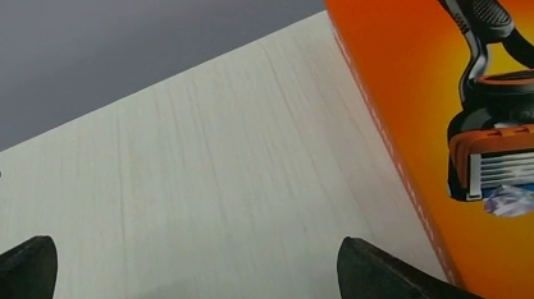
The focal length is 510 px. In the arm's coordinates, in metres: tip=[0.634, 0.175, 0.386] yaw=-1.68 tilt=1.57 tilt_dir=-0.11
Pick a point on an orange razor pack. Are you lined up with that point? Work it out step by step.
Orange razor pack: pixel (530, 127)
Spot straight below the gripper: (226, 287)
Error right in the image ≈ 0.099 m
Error up in the image ≈ 0.017 m
Image right, in the arm's axes = (cos(yaw), sin(yaw)) = (cos(-1.68), sin(-1.68)) = (-0.109, -0.994)
Image up, in the arm's axes = (-sin(yaw), cos(yaw)) = (0.994, -0.109)
Move = error right × image right + error up × image up = 0.099 × (-0.109, -0.994) + 0.017 × (0.994, -0.109) = (0.006, -0.100) m
Goal = tip + move = (0.634, 0.175) + (0.006, -0.100) = (0.640, 0.075) m
Distance to move = √(0.006² + (-0.100)²) = 0.100 m
Lined up (within 0.02 m)? 0.100 ≥ 0.02, so no
